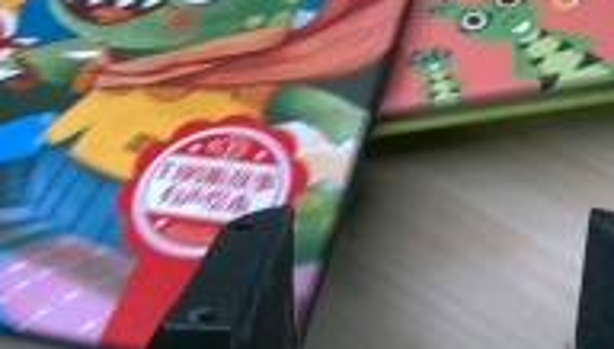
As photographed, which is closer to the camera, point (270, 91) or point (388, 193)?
point (270, 91)

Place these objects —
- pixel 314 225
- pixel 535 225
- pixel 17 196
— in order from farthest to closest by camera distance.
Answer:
pixel 535 225
pixel 17 196
pixel 314 225

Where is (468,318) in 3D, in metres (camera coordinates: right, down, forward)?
(0.036, 0.032, 0.150)

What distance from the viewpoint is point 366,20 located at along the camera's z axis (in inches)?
6.44

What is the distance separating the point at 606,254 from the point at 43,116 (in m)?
0.122

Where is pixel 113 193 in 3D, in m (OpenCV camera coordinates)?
(-0.036, 0.004, 0.133)

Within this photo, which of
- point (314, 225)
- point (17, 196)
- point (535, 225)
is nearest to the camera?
point (314, 225)

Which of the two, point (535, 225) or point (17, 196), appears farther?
point (535, 225)

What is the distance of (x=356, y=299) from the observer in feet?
0.522

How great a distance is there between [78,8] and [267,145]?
0.079m

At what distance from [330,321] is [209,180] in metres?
0.048

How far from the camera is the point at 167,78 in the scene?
0.163 metres

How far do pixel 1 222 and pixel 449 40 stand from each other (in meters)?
0.102

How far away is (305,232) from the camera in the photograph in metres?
0.114

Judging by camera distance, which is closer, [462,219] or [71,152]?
[71,152]

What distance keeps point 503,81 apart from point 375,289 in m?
0.055

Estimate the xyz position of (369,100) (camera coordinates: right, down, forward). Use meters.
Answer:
(0.014, -0.015, 0.148)

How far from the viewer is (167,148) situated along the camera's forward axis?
0.141 meters

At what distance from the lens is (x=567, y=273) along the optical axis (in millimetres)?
151

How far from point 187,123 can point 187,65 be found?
0.89 inches

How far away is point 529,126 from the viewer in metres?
0.180

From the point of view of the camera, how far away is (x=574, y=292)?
148 mm

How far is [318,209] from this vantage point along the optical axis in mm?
119
